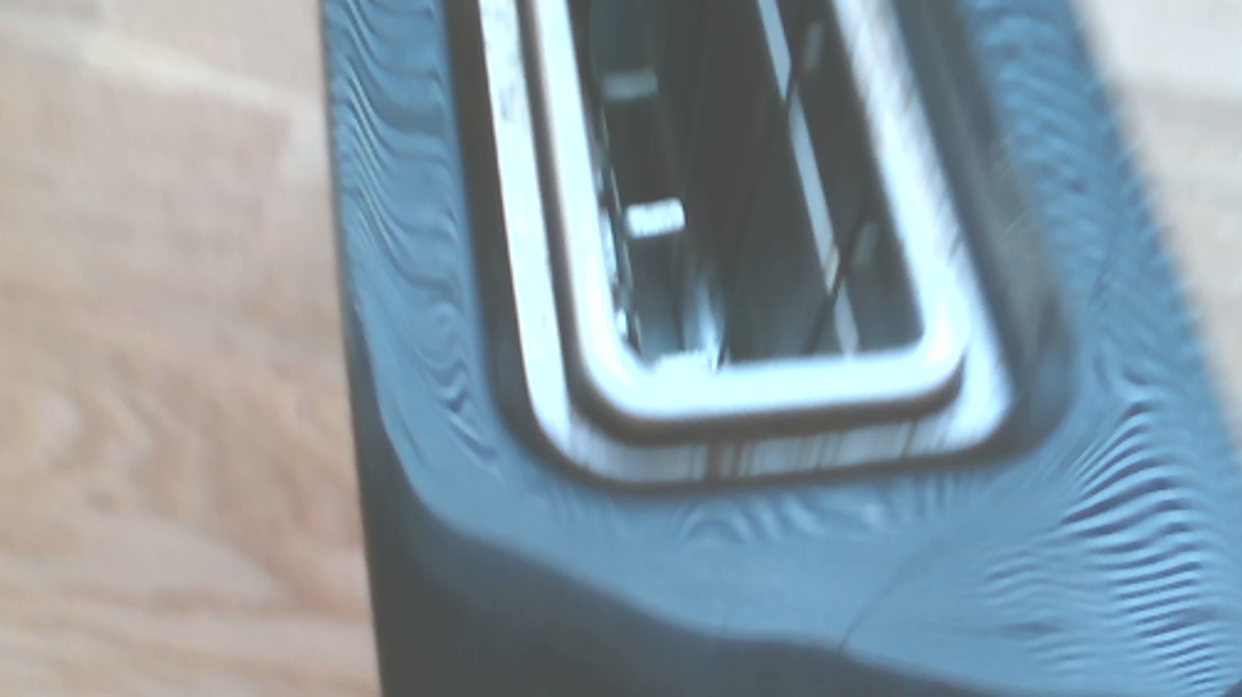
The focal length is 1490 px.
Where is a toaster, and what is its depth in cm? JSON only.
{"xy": [792, 533], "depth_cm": 13.1}
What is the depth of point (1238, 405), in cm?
31.2
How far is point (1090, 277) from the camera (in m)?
0.148
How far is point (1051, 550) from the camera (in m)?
0.132
